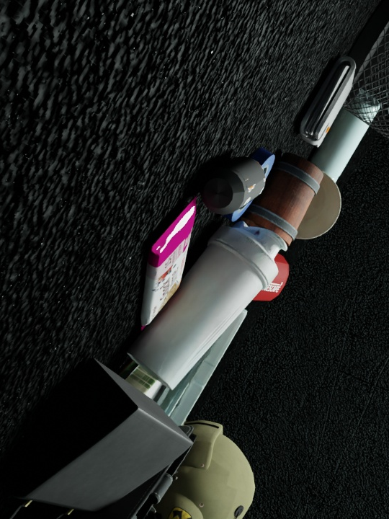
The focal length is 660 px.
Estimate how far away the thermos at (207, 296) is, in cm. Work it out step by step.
Edge pixels: (267, 228), (152, 373)
Actual size parallel to the image plane ≈ 22.5 cm
Apparent size = √((267 − 152)² + (373 − 228)²) = 185 px
Depth = focal length × actual size / apparent size = 660 × 22.5 / 185 = 80.3 cm
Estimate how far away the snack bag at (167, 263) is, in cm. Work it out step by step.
Edge pixels: (196, 197), (141, 328)
Actual size parallel to the image plane ≈ 14.5 cm
Apparent size = √((196 − 141)² + (328 − 197)²) = 142 px
Depth = focal length × actual size / apparent size = 660 × 14.5 / 142 = 67.4 cm
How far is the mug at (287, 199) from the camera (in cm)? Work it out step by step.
Edge pixels: (303, 158), (268, 229)
Actual size parallel to the image plane ≈ 11.5 cm
Apparent size = √((303 − 268)² + (229 − 158)²) = 79 px
Depth = focal length × actual size / apparent size = 660 × 11.5 / 79 = 96.1 cm
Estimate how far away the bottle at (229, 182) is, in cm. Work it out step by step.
Edge pixels: (206, 207), (260, 165)
Actual size parallel to the image plane ≈ 6.9 cm
Apparent size = √((260 − 206)² + (207 − 165)²) = 68 px
Depth = focal length × actual size / apparent size = 660 × 6.9 / 68 = 67.0 cm
